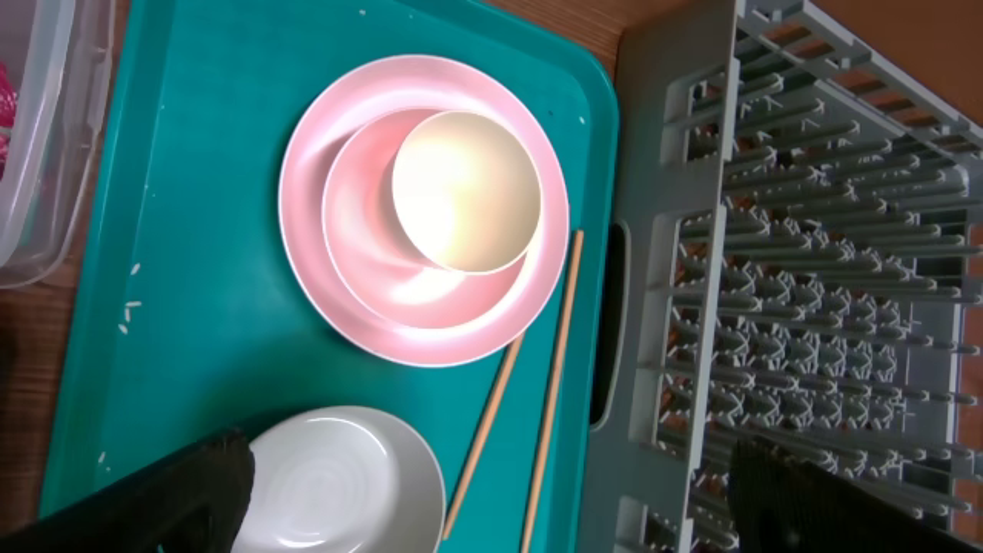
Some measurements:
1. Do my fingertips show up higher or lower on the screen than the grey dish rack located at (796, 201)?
lower
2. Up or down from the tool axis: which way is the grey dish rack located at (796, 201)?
down
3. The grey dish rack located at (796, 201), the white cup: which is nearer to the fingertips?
the white cup
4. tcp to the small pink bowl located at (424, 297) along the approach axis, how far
19.5 centimeters
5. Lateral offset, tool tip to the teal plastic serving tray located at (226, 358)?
left by 14.1 centimeters
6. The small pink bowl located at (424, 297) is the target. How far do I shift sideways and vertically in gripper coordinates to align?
left by 4.1 centimeters and down by 7.1 centimeters
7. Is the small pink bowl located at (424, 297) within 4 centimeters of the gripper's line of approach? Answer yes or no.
no
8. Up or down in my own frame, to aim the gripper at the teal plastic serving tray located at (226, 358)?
down
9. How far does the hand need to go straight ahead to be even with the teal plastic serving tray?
14.6 centimeters
